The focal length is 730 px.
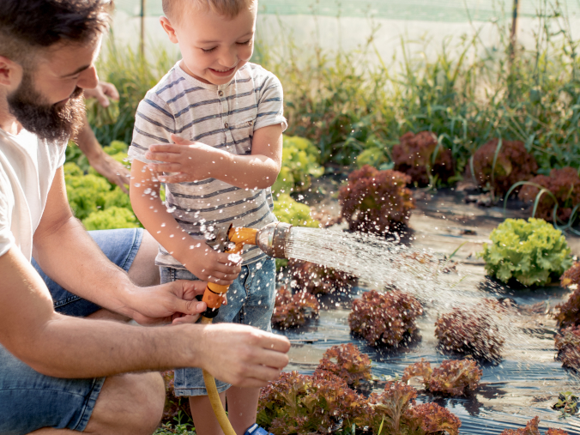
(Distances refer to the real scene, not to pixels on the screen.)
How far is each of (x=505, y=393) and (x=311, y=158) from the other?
253cm

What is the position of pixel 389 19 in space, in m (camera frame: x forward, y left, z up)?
(6.24, -0.82, 1.66)

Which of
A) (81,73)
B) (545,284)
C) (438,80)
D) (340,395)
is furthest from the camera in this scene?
(438,80)

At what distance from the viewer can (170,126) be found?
2.18m

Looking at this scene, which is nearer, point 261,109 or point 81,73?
point 81,73

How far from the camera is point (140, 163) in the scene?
211cm

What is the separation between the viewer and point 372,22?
6123 mm

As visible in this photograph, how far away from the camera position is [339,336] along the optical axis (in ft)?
11.0

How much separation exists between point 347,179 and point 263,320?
2.37 meters

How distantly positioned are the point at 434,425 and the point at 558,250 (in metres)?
1.54

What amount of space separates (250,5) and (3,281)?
1.01 meters

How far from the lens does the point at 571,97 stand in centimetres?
512

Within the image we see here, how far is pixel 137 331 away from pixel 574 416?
1.76 m

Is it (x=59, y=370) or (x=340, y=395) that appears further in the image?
(x=340, y=395)

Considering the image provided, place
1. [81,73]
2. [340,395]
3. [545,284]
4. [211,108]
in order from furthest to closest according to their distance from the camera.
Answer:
[545,284] > [340,395] > [211,108] > [81,73]

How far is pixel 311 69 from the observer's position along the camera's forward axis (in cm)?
590

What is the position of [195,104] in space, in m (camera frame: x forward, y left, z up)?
(2.18, 0.29, 0.34)

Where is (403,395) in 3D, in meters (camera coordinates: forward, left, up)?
(2.56, -0.39, -0.61)

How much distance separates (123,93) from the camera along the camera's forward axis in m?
6.04

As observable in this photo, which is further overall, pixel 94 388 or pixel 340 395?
pixel 340 395

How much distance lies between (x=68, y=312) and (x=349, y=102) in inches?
148

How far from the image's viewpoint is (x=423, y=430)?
2532 millimetres

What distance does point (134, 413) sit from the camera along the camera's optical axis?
1.98 m
